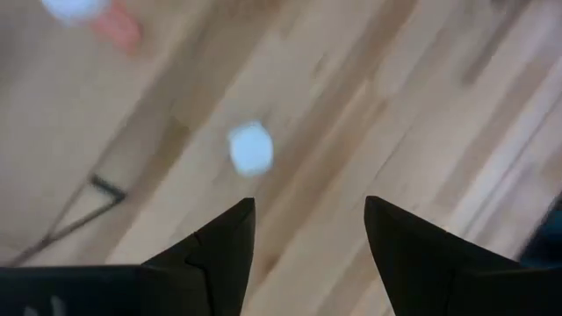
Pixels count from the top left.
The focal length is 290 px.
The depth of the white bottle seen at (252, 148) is 26 centimeters.
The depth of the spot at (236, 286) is 8 centimeters.
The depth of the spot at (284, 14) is 34 centimeters.
